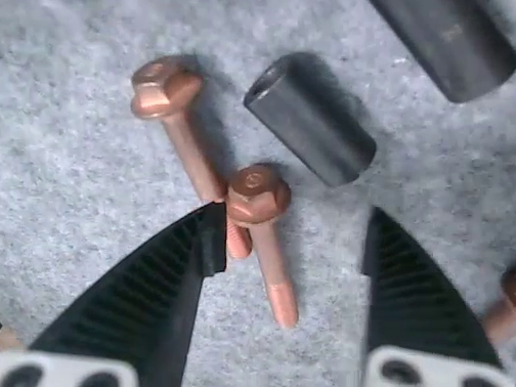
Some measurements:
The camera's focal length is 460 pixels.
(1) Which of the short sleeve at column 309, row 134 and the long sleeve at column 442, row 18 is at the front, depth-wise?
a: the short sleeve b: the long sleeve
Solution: b
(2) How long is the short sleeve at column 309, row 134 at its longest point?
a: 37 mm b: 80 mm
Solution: a
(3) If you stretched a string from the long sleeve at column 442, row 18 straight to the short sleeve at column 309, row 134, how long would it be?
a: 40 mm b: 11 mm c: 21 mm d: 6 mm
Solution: a
